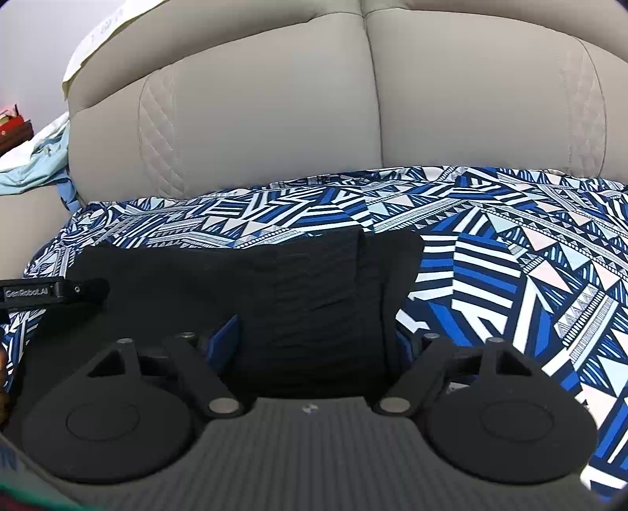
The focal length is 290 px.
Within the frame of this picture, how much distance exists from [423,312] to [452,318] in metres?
0.018

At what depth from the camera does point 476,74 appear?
286mm

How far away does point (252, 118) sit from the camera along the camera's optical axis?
14.68 inches

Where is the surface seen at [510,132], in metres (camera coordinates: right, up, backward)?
(0.263, 0.163, -0.301)

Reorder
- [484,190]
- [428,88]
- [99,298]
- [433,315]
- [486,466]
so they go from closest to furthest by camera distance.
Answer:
[486,466] → [433,315] → [99,298] → [484,190] → [428,88]

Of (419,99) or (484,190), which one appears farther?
(419,99)

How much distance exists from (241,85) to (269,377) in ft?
1.263

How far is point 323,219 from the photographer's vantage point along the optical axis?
0.265m

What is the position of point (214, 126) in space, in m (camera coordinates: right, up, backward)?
(-0.147, 0.189, -0.387)

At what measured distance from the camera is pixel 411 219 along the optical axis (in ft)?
0.773

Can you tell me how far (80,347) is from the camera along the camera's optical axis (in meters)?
0.148

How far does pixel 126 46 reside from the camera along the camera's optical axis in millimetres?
368

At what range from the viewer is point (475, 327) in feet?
0.457

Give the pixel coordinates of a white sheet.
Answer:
(102, 35)

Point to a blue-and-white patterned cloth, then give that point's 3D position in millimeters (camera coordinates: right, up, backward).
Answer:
(529, 256), at (157, -1, -171)

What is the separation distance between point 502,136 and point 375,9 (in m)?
0.253

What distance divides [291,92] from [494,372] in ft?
1.267

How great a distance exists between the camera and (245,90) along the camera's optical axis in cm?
35.8

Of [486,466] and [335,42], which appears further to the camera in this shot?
[335,42]
